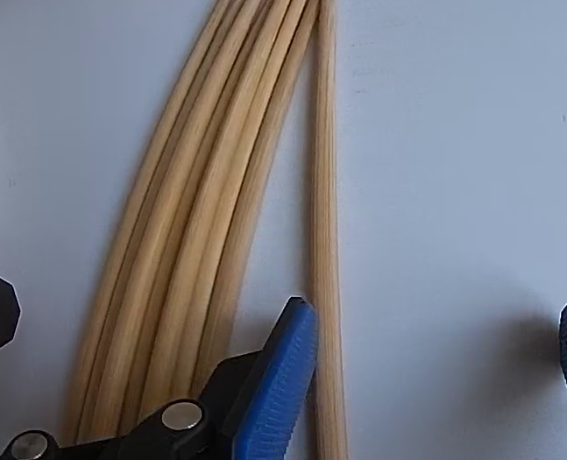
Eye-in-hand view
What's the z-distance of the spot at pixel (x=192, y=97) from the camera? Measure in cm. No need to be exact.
That's 19 cm.

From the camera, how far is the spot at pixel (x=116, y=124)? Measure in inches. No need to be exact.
I'd estimate 8 in.

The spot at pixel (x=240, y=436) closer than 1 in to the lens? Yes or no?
no

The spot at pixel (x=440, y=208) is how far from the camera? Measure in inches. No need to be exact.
It's about 6 in away.

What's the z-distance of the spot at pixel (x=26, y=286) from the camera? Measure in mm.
I'd estimate 180 mm.

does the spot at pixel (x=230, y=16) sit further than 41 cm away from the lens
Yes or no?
no

